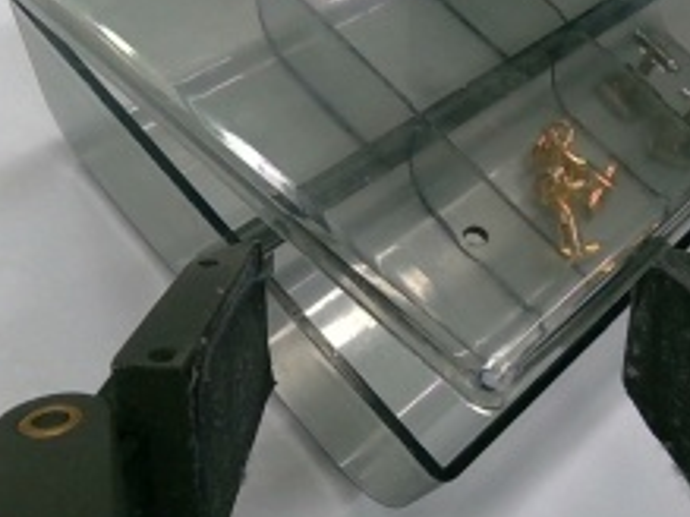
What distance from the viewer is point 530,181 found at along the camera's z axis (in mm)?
180

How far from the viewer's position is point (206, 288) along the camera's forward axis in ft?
0.281

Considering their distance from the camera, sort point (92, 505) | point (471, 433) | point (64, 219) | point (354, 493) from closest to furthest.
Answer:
1. point (92, 505)
2. point (471, 433)
3. point (354, 493)
4. point (64, 219)

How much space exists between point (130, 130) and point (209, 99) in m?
0.059

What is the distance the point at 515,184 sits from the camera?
0.181 metres

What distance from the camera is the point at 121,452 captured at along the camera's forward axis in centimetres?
6.8

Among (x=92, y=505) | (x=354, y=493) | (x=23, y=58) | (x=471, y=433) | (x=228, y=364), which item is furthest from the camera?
(x=23, y=58)

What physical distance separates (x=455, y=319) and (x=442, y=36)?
0.093 metres

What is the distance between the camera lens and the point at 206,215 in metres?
0.102

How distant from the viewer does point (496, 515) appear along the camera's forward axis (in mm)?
141

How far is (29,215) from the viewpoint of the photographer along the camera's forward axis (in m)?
0.160

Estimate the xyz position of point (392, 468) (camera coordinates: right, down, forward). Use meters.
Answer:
(0.008, 0.034, 0.109)

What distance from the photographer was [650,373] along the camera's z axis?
0.089 m

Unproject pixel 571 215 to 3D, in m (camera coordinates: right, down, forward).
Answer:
(0.059, -0.011, 0.175)

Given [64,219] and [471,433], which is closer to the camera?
[471,433]

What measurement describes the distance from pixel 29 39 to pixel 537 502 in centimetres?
14.2

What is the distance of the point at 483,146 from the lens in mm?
184

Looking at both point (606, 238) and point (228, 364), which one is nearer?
point (228, 364)

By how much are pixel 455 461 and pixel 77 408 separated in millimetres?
54

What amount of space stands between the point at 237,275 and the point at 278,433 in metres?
0.063

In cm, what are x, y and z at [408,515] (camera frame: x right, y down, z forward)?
(1.3, 5.3, 13.9)

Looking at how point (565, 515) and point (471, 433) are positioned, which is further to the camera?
point (565, 515)

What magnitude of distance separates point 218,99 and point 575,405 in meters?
0.116
